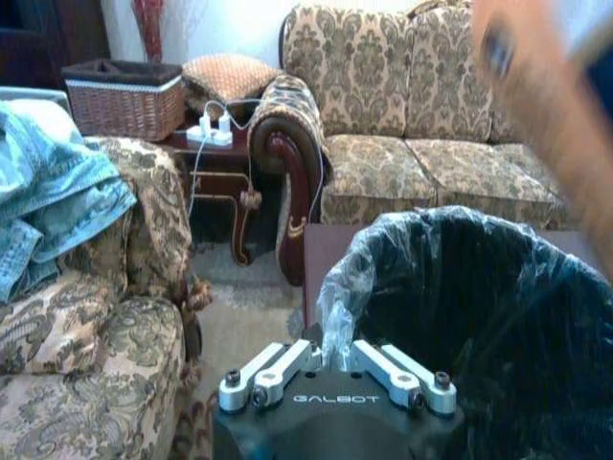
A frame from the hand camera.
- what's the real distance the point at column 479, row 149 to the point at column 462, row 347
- 1784mm
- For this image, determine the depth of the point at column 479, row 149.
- 1779mm
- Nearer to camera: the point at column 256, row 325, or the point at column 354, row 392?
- the point at column 354, row 392
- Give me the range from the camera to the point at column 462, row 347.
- 265mm
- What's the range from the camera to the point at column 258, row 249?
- 1682mm
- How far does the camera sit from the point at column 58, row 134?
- 741mm
